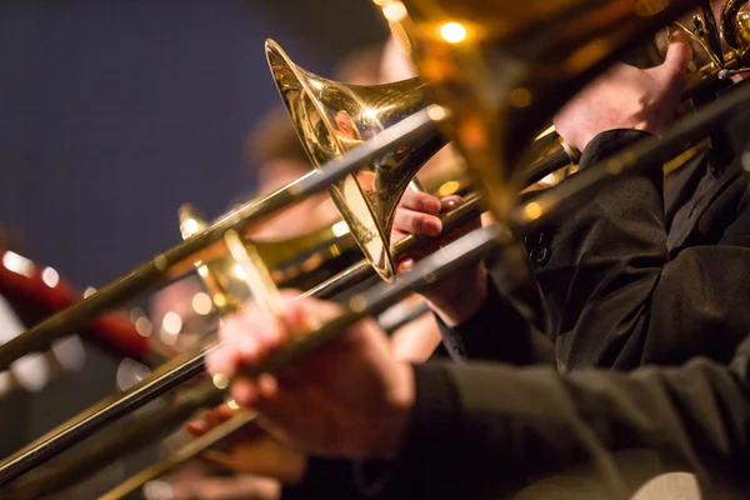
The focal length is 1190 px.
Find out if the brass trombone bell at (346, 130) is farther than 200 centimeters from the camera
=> no
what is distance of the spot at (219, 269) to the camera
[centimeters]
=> About 126.8 centimeters.
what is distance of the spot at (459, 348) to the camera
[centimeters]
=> 102.7 centimeters.
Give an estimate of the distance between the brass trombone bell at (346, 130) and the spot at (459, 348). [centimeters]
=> My estimate is 22.6 centimeters.
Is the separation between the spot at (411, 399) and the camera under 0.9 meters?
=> yes
